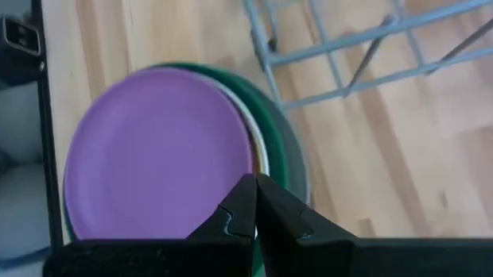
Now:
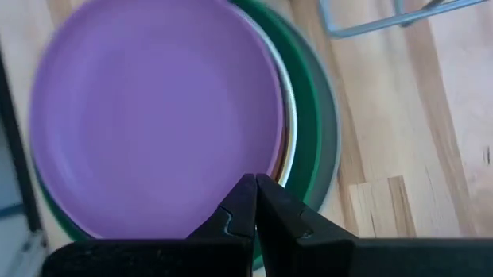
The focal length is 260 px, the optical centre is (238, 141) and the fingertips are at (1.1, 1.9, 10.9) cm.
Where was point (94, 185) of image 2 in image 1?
[107, 224]
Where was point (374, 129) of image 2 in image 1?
[341, 177]
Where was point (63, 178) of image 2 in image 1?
[84, 217]
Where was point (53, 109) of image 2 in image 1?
[84, 162]
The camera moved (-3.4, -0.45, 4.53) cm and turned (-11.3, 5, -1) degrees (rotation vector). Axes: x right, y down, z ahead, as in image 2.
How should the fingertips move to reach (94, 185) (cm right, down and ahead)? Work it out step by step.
Match in image 1: (107, 224)
Lens distortion: small, but the point shifts too little to triangulate reliably
Depth ~ 21.7 cm
Right of the camera ~ -12.2 cm
Down from the camera ~ 3.7 cm
From the fingertips = (right, down, depth) - fingertips = (-12.2, 3.7, 21.7) - (1.1, 1.9, 10.9) = (-13.3, 1.8, 10.8) cm
Is that point where the fingertips would close? no
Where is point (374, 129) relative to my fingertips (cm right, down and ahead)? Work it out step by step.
Match in image 1: (341, 177)
Lens distortion: small
Without the rotation = (341, 177) rotated by (11.3, -5, 1) degrees = (315, 127)
Shift in x = 315 - 374 = -59 px
Pixels from centre = 315 - 238 = 77 px
Depth = (focal length * move right - pixels from centre * move ahead) / shift = (260 * (-3.4) - 77 * 4.53) / (-59) = (-884 - 348.81) / (-59) = -1232.81 / (-59) = 20.9 cm
Right of the camera = (x - centre x) * depth / focal length = (374 - 238) * 20.9 / 260 = 10.9 cm
Down from the camera = (y - centre y) * depth / focal length = (129 - 141) * 20.9 / 260 = -1.0 cm
From the fingertips = (right, down, depth) - fingertips = (10.9, -1.0, 20.9) - (1.1, 1.9, 10.9) = (9.8, -2.9, 10.0) cm
Is that point where the fingertips would close? no
